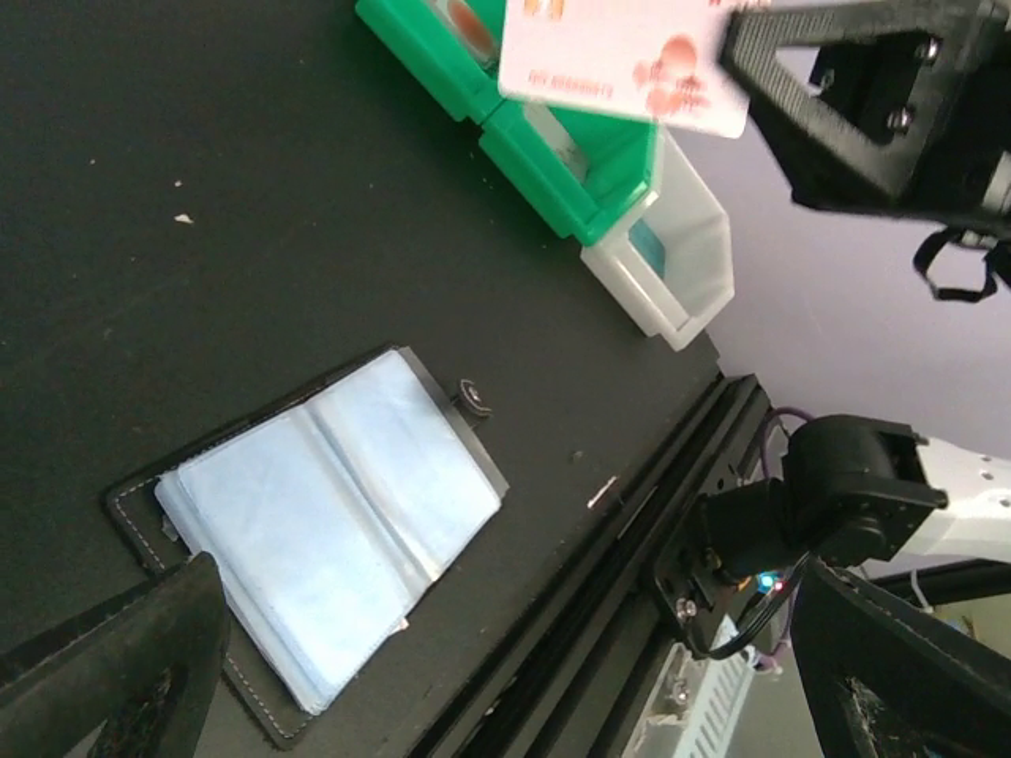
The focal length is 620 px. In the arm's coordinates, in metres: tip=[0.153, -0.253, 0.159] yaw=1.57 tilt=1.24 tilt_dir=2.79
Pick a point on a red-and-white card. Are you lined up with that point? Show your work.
Red-and-white card: pixel (637, 59)
Going straight down, the gripper lands at: (151, 710)
Error right in the image ≈ 0.021 m
Error up in the image ≈ 0.159 m
Image right, in the arm's axes = (cos(yaw), sin(yaw)) = (cos(1.57), sin(1.57)) = (0.001, 1.000)
Image up, in the arm's axes = (-sin(yaw), cos(yaw)) = (-1.000, 0.001)
Move = error right × image right + error up × image up = 0.021 × (0.001, 1.000) + 0.159 × (-1.000, 0.001) = (-0.159, 0.021) m
Goal = tip + move = (0.153, -0.253) + (-0.159, 0.021) = (-0.006, -0.232) m
Distance to move = √((-0.159)² + 0.021²) = 0.160 m
Lined up (within 0.02 m)? 0.160 ≥ 0.02, so no
